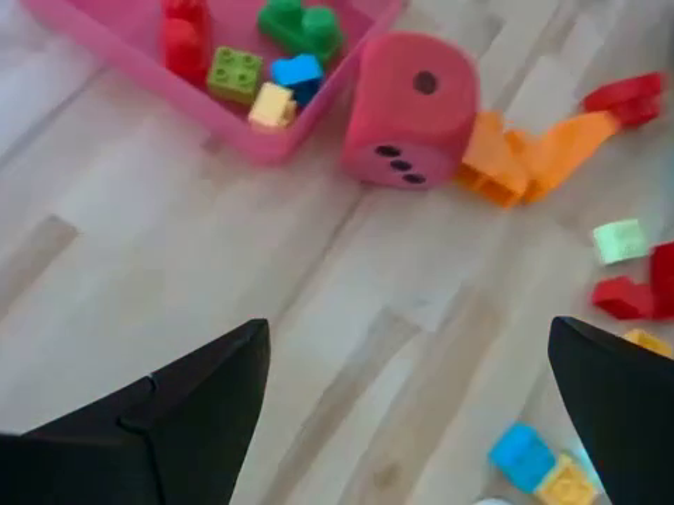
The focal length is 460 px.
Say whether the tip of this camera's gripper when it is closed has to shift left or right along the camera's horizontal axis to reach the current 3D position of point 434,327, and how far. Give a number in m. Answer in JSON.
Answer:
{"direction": "right", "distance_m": 0.054}

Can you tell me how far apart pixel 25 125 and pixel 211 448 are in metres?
0.339

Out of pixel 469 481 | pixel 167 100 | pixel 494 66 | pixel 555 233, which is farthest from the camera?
pixel 494 66

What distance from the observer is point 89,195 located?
324 mm

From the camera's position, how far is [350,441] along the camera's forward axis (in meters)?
0.307

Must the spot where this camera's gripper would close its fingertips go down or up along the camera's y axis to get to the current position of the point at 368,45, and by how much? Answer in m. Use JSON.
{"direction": "up", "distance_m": 0.156}

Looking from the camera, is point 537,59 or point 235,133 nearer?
point 235,133

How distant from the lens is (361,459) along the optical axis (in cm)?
30.5

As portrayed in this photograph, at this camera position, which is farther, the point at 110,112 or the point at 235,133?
the point at 110,112

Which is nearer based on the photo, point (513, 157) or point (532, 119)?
point (513, 157)

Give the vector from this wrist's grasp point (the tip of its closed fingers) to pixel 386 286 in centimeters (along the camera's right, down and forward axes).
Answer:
(1.9, 0.5, 22.7)

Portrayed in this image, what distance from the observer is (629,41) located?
0.426m

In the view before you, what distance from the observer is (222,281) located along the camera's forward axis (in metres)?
0.322

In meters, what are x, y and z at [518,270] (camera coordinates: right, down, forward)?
(0.145, 0.014, 0.352)

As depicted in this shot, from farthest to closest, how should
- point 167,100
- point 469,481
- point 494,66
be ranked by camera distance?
point 494,66, point 167,100, point 469,481

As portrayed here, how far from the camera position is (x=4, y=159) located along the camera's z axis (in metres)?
0.323

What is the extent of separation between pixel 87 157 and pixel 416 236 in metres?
0.242

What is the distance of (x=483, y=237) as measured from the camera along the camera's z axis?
35.5 cm

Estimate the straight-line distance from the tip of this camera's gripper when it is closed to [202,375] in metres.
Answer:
0.051

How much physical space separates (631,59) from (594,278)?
0.231 meters

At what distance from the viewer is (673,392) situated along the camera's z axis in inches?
2.55

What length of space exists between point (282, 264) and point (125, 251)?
10.5cm

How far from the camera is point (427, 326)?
33.2 centimetres

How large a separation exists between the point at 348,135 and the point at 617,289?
231 millimetres

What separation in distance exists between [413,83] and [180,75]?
0.560 feet

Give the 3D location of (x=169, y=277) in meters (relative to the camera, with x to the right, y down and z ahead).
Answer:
(-0.113, 0.017, 0.318)

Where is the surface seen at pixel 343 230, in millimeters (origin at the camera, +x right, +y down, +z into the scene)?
(5, -16, 341)
